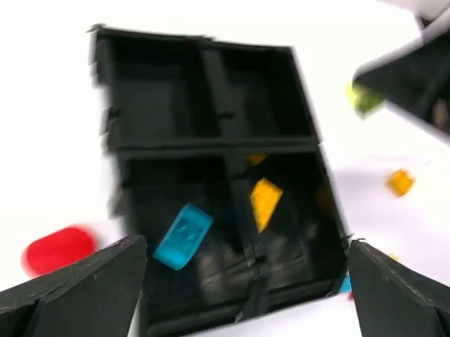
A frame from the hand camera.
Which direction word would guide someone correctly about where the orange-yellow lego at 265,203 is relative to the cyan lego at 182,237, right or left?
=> Right.
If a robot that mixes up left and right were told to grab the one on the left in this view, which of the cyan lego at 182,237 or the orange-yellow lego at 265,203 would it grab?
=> The orange-yellow lego.
